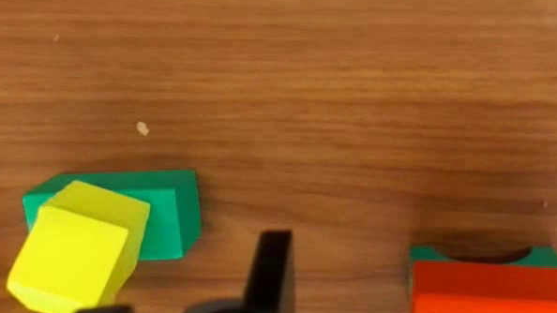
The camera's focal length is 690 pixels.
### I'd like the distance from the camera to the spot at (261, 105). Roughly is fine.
Estimated at 29 centimetres.

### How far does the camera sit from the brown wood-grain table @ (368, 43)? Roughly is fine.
Its depth is about 27 centimetres.

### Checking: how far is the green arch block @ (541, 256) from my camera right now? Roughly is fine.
Close to 27 centimetres.

